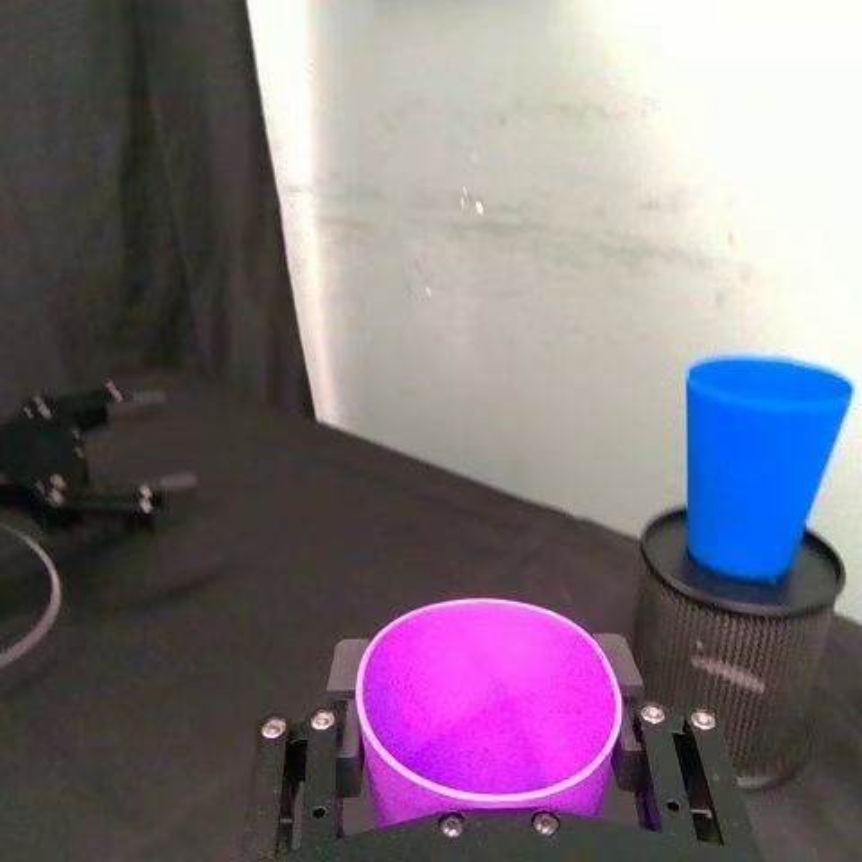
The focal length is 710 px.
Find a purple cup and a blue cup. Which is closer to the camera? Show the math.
Purple cup: at (489, 699), depth ~ 16.6 cm
Blue cup: at (764, 417), depth ~ 25.9 cm
Compare the depths: 16.6 < 25.9
Answer: purple cup
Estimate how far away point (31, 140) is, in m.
0.757
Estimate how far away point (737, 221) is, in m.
0.665
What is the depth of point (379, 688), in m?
0.155
